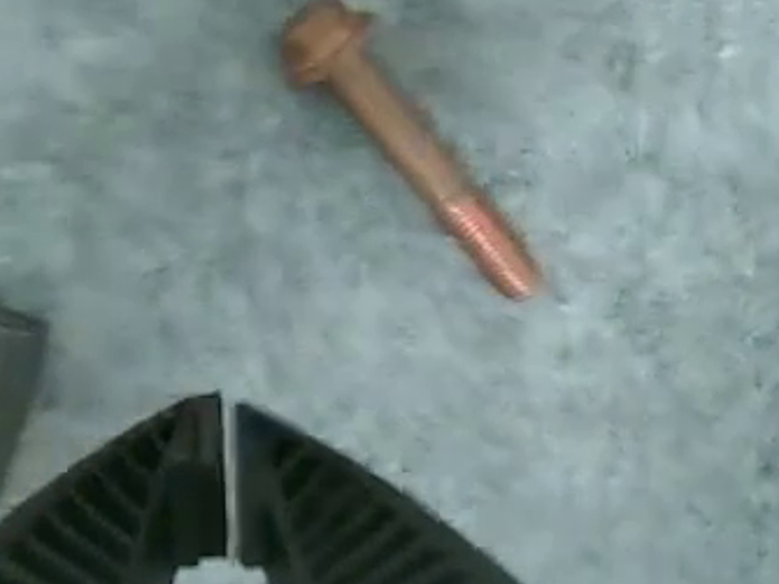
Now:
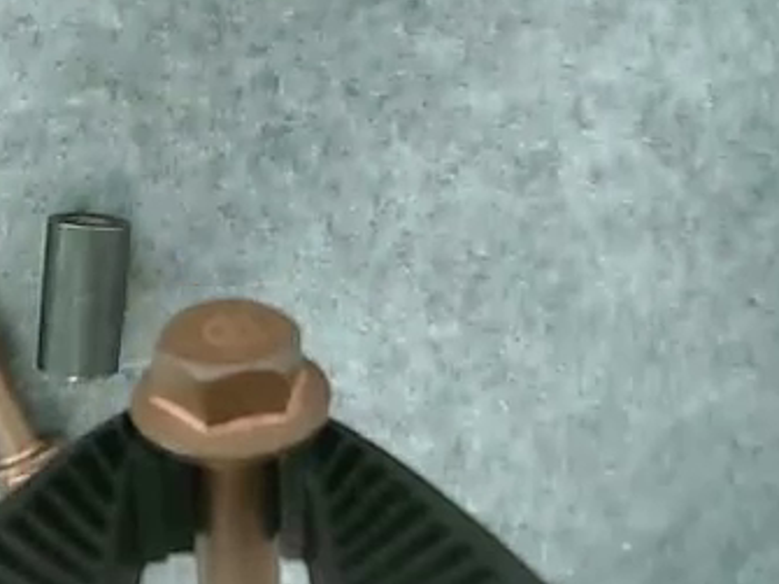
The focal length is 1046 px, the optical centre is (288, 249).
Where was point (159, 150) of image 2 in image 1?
[95, 246]
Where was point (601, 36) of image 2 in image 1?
[591, 207]
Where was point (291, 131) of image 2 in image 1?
[250, 251]
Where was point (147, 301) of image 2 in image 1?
[51, 420]
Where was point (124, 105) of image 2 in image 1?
[64, 189]
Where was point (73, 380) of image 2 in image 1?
out of view
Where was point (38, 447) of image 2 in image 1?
out of view
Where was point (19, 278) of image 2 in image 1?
out of view
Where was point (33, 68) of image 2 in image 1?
out of view
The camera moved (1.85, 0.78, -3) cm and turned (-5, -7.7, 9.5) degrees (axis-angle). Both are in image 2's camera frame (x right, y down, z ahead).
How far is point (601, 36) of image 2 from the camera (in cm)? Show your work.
In image 1: (591, 207)
Lens distortion: small
Corrected for the turn = (591, 207) rotated by (5, 7.7, -9.5) degrees = (734, 46)
Disparity in x = 734 - 601 = 133 px
Pixels from centre = 734 - 288 = 446 px
Depth = (focal length × move right - pixels from centre × move ahead) / disparity = (1046 × 1.85 - 446 × (-3)) / 133 = (1935.1 - (-1338)) / 133 = 3273.1 / 133 = 24.6 cm
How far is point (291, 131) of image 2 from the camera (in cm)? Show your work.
In image 1: (250, 251)
Lens distortion: small
Corrected for the turn = (250, 251) rotated by (5, 7.7, -9.5) degrees = (384, 154)
Disparity in x = 384 - 291 = 93 px
Pixels from centre = 384 - 288 = 96 px
Depth = (focal length × move right - pixels from centre × move ahead) / disparity = (1046 × 1.85 - 96 × (-3)) / 93 = (1935.1 - (-288)) / 93 = 2223.1 / 93 = 23.9 cm
